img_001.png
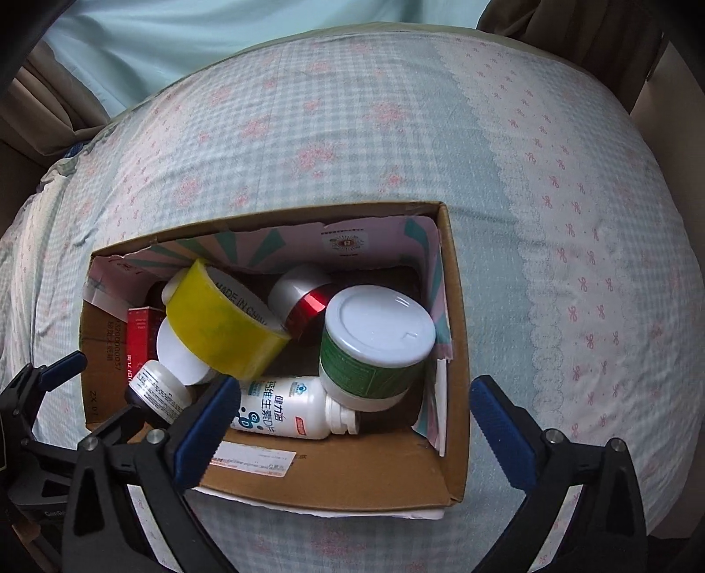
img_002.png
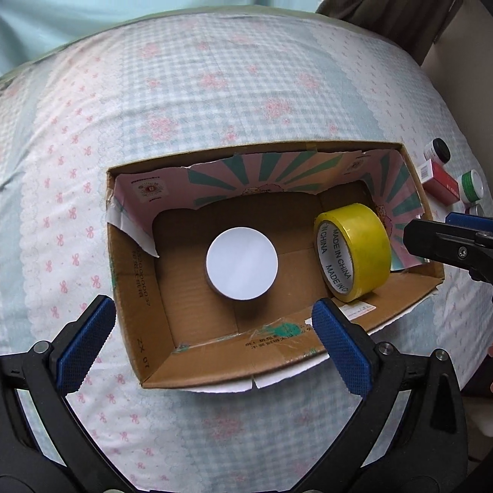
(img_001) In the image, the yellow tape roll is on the left.
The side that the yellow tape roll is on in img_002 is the right.
